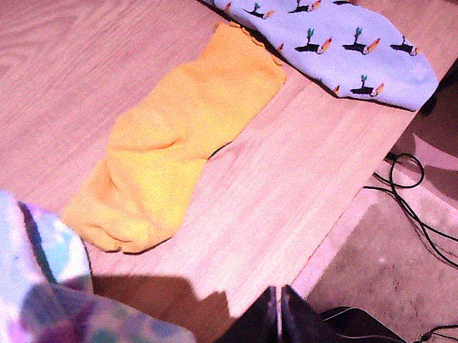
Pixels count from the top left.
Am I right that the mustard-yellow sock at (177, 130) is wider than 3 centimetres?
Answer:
Yes
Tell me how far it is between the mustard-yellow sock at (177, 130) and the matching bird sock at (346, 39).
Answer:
17.5 centimetres
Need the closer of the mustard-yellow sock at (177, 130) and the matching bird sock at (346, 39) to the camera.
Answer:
The mustard-yellow sock
